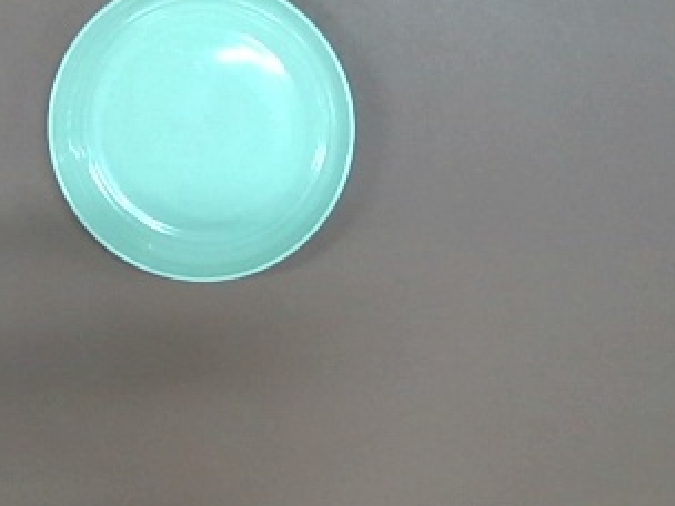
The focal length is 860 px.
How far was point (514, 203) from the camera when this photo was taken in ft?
1.932

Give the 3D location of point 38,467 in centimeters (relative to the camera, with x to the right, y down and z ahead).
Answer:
(-21.6, 15.5, 61.3)

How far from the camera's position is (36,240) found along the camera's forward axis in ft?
1.906

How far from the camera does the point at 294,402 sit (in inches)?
24.01

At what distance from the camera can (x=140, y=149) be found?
0.568 m

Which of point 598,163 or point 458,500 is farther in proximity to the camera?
point 458,500

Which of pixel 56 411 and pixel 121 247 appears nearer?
pixel 121 247

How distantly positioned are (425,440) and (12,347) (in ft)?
0.982

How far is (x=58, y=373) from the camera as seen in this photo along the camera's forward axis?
0.600m

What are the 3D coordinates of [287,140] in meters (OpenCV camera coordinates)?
(-0.034, -0.075, 0.570)

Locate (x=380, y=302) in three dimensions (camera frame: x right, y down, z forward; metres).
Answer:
(0.029, 0.034, 0.598)

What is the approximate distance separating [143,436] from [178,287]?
0.113 meters

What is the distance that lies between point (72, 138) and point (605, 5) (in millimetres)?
360

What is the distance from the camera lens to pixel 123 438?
0.611 m

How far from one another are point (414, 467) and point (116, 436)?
0.213 metres

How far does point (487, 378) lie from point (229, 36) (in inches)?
11.56

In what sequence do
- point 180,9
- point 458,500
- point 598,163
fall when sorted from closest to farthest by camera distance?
1. point 180,9
2. point 598,163
3. point 458,500

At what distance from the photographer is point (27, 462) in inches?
24.09

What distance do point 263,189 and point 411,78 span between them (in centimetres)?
12.3

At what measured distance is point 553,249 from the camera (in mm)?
596

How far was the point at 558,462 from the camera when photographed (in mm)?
626

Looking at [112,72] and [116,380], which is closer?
[112,72]

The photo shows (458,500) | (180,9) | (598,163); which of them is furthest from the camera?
(458,500)
